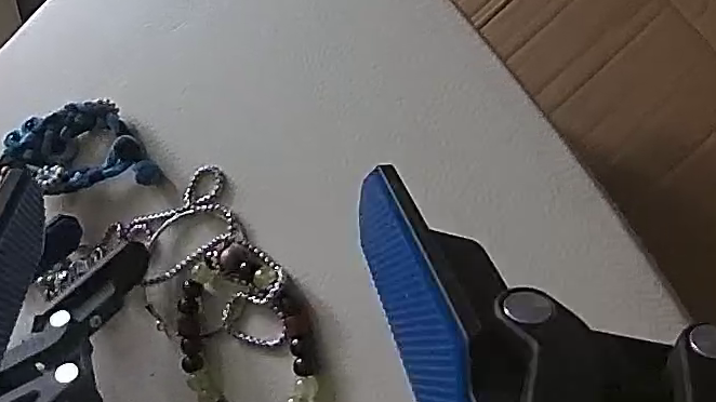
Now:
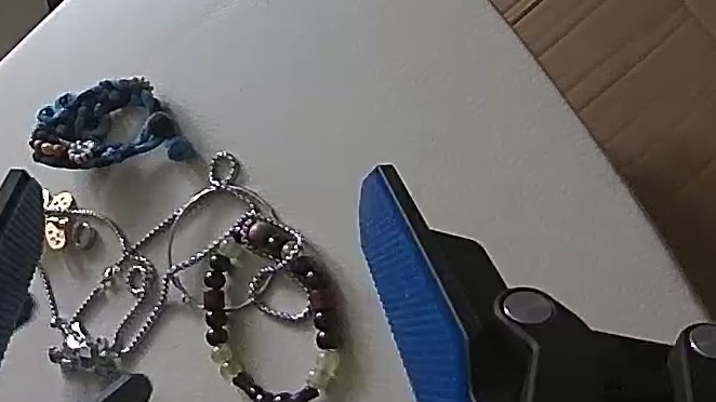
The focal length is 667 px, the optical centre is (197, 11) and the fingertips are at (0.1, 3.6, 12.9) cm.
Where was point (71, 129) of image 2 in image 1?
[38, 153]
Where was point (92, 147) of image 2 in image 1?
[59, 172]
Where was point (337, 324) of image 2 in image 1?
[314, 350]
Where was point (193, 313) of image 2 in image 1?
[167, 340]
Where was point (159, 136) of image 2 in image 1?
[126, 160]
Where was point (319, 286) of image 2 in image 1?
[294, 312]
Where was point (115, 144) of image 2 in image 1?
[82, 168]
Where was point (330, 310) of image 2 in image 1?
[306, 336]
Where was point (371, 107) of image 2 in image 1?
[336, 117]
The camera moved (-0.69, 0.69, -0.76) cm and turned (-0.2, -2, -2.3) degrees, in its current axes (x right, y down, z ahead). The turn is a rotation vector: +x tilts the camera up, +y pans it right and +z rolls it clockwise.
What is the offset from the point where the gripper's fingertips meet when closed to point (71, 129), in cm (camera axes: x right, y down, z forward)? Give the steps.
Match in image 1: (38, 153)
Lens distortion: too large to triangulate
Depth ≈ 31.7 cm
Right of the camera = (x - centre x) · depth / focal length = (71 - 197) · 31.7 / 667 = -6.0 cm
Down from the camera = (y - centre y) · depth / focal length = (129 - 11) · 31.7 / 667 = 5.6 cm
From the fingertips = (right, down, depth) - fingertips = (-6.0, 5.6, 31.7) - (0.1, 3.6, 12.9) = (-6.1, 2.0, 18.8) cm
Would the fingertips close on that exact spot? no
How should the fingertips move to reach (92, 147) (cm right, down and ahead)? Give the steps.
Match in image 1: (59, 172)
Lens distortion: too large to triangulate
Depth ≈ 29.9 cm
Right of the camera ≈ -4.8 cm
Down from the camera ≈ 6.3 cm
From the fingertips = (right, down, depth) - fingertips = (-4.8, 6.3, 29.9) - (0.1, 3.6, 12.9) = (-4.9, 2.7, 17.0) cm
Would the fingertips close on that exact spot? no
